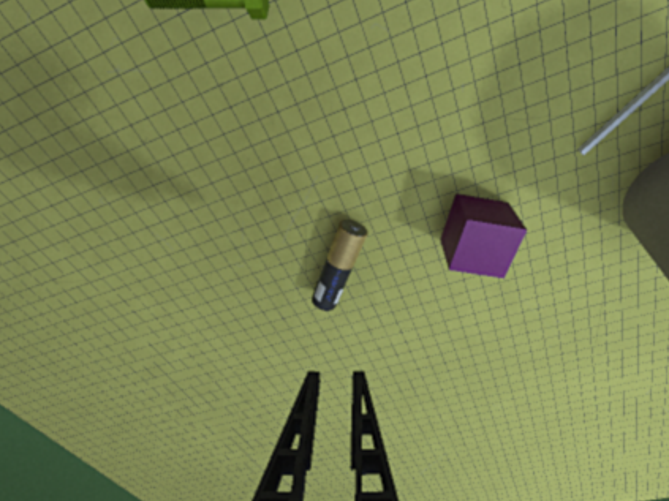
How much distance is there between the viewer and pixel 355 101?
0.521 feet

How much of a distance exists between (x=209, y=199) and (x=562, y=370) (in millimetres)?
236

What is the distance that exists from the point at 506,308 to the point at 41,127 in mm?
243

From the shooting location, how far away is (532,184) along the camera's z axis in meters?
0.17

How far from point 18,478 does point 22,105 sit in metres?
2.69

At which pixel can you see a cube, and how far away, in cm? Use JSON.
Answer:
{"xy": [481, 236], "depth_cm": 15.9}

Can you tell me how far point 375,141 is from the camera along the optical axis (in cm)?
16.7

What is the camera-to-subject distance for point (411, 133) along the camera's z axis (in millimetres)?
164

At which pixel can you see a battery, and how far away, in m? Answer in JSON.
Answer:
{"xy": [339, 264], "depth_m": 0.187}

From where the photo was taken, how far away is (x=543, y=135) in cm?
15.9

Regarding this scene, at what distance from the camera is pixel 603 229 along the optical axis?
7.13 inches

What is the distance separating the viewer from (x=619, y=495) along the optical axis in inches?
12.60

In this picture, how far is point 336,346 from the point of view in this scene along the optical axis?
24.0 cm

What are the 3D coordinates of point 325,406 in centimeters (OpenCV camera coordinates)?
(-0.5, 11.1, 27.4)

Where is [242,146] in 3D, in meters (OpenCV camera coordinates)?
(-0.039, -0.046, 0.174)
